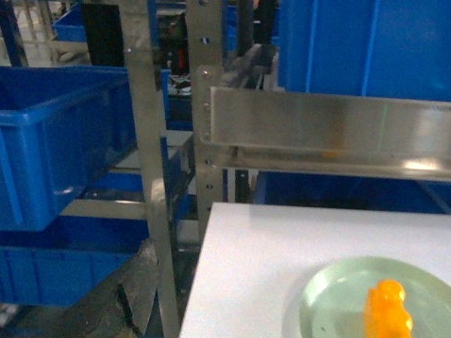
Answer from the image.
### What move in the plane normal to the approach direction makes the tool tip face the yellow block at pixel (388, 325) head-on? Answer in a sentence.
The sideways and vertical offset from the gripper's axis to the yellow block at pixel (388, 325) is 0.087 metres to the right and 0.198 metres down.

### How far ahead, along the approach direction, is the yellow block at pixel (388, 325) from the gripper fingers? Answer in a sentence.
The axial distance from the jaws to the yellow block at pixel (388, 325) is 0.138 metres.

